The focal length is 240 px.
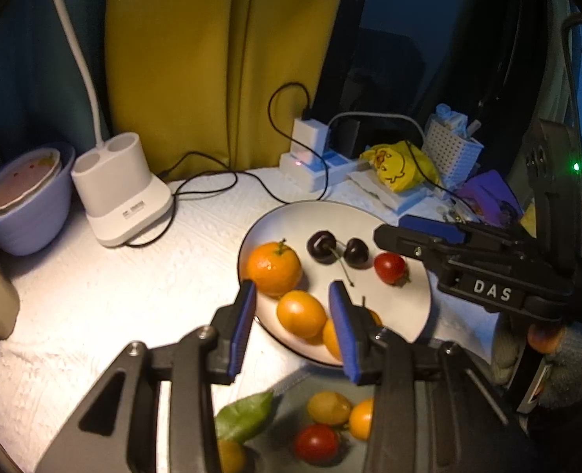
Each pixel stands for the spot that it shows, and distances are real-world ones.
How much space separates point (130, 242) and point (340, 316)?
0.722 feet

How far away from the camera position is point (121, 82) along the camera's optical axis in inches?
6.64

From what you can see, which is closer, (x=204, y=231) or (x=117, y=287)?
(x=117, y=287)

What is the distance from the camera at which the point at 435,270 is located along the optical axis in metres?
0.117

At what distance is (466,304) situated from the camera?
8.68 inches

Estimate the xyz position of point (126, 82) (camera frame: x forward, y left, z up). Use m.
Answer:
(0.171, 0.176, 0.162)

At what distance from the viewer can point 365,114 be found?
0.307 m

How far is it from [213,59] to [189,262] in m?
0.207

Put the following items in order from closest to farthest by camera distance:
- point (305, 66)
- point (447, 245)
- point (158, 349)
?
point (158, 349)
point (447, 245)
point (305, 66)

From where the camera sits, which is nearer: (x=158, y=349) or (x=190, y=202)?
(x=158, y=349)

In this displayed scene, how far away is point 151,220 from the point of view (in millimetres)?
221

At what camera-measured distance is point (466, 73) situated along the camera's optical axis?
530 mm

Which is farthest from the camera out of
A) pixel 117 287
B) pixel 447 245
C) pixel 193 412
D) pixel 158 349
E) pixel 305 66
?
pixel 305 66

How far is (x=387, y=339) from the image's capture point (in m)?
0.072

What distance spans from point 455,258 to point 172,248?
0.757ft

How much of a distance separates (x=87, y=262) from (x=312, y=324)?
8.76 inches

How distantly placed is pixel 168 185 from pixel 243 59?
0.185 metres

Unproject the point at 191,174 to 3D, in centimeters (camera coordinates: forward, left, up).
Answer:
(30.9, 14.0, 8.7)

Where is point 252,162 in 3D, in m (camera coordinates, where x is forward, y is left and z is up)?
(0.338, 0.057, 0.109)

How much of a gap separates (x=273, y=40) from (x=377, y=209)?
25.6 cm

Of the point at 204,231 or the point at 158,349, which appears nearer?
the point at 158,349

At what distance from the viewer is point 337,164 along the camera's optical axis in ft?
1.108

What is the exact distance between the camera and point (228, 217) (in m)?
0.262
